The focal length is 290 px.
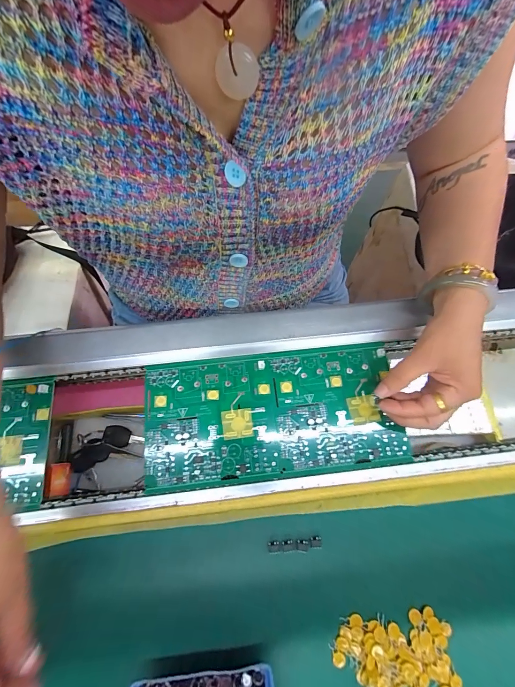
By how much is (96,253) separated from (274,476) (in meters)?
0.269

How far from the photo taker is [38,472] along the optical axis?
0.914 feet

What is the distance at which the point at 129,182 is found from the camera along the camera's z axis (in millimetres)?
192

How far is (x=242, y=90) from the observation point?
174 millimetres

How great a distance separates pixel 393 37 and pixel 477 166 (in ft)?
0.641

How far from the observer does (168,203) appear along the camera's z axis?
0.207 m

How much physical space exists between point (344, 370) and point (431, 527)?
16.1 centimetres

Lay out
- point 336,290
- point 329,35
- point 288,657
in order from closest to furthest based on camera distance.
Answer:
point 329,35, point 288,657, point 336,290

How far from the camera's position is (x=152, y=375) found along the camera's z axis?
0.309 m

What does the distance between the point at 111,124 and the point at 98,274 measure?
55.9 cm

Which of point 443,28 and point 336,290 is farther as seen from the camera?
point 336,290

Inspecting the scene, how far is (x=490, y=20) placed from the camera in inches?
7.48

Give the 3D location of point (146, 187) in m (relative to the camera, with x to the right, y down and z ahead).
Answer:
(-0.075, -0.106, 0.196)

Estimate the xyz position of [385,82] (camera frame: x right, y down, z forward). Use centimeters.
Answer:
(8.0, -16.4, 18.2)

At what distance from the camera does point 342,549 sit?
0.260 m

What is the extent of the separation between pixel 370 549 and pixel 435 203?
0.355m

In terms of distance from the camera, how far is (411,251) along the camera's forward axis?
0.692 m

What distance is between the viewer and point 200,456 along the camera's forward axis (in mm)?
283

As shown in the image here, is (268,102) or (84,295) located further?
(84,295)

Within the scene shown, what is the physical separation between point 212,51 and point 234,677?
0.402 m

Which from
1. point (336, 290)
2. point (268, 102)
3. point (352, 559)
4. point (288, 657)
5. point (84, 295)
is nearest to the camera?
point (268, 102)

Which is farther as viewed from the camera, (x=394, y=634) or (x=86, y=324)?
(x=86, y=324)

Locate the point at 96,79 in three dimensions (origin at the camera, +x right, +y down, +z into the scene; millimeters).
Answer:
(-88, -145, 159)
